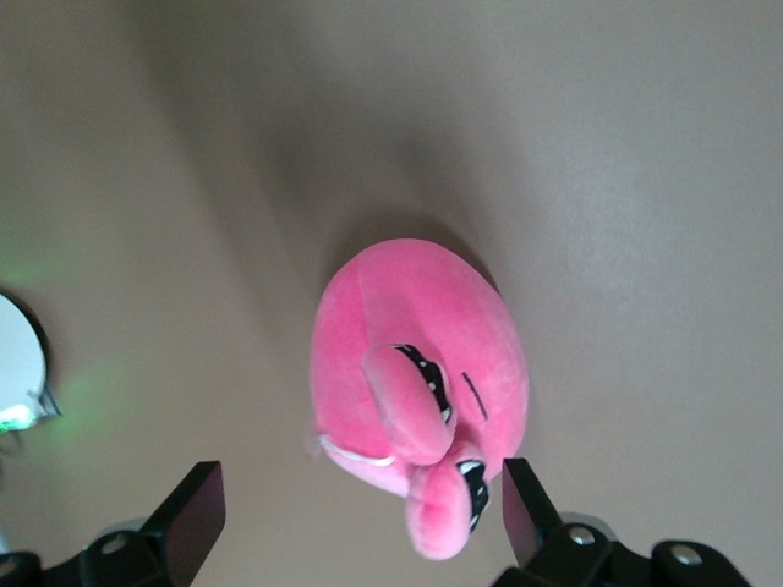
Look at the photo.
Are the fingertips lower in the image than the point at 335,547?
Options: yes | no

no

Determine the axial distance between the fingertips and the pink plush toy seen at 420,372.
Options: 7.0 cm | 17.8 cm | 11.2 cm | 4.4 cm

7.0 cm

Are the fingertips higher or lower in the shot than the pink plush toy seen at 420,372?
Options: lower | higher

lower

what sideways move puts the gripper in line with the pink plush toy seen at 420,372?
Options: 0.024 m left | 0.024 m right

0.024 m right

